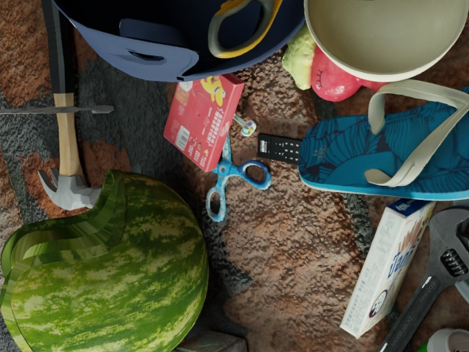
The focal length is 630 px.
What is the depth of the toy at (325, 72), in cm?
68.0
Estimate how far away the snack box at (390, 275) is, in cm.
66.4
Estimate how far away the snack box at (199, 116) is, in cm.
80.1
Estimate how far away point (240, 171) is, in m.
0.815
